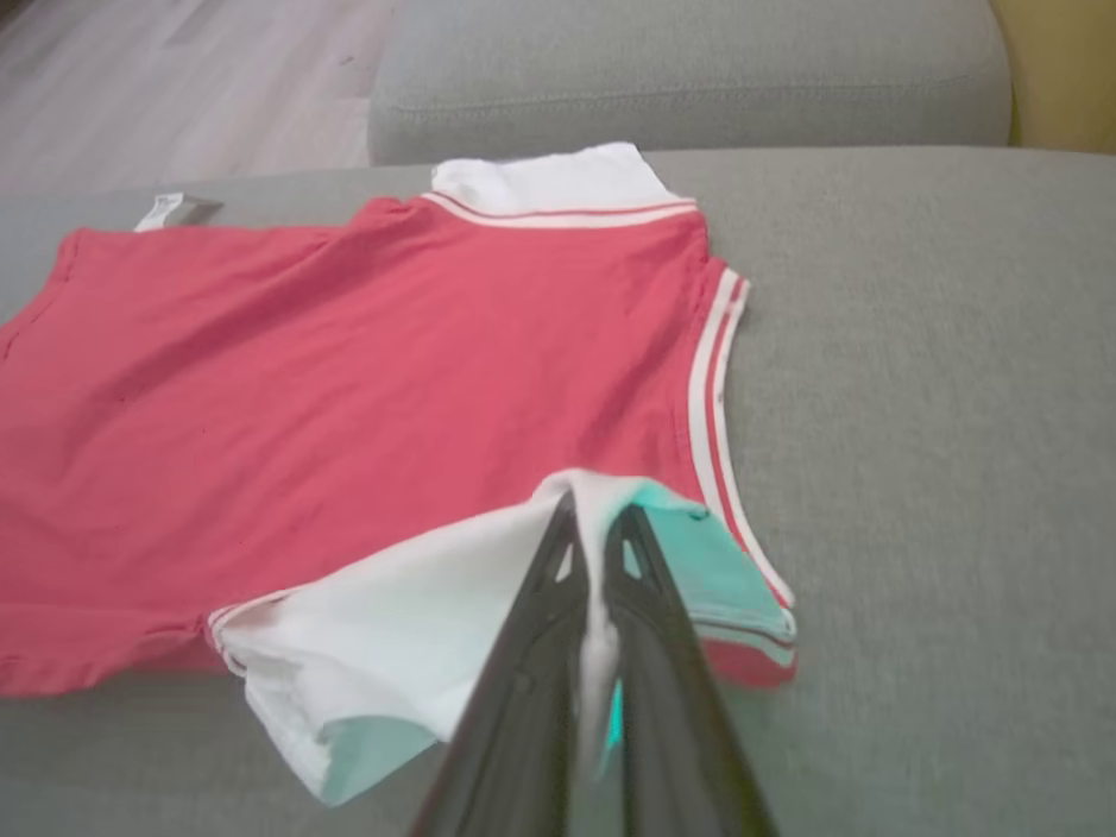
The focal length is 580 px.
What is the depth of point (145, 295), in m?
0.34
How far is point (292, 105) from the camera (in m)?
1.16
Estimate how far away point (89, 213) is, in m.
0.42
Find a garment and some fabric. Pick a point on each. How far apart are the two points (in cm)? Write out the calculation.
Garment: pixel (275, 395), depth ≈ 28.6 cm
Fabric: pixel (528, 68), depth ≈ 47.7 cm
Gap in the image plane ≈ 30.9 cm
Depth gap = 47.7 - 28.6 = 19.1 cm
Total distance = √(gap in the image plane² + depth gap²) = √(30.9² + 19.1²) = 36.3 cm
